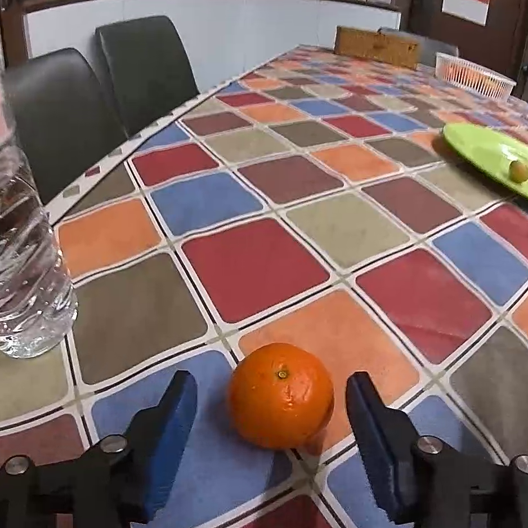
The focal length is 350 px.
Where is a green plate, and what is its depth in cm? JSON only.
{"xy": [486, 148], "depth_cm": 35.6}
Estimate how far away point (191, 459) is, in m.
0.119
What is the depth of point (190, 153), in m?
0.292
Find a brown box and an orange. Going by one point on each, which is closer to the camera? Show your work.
Brown box: pixel (360, 44), depth ≈ 78.6 cm
Orange: pixel (279, 389), depth ≈ 10.7 cm
Comparison: 10.7 < 78.6
Closer: orange
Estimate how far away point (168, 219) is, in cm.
22.0
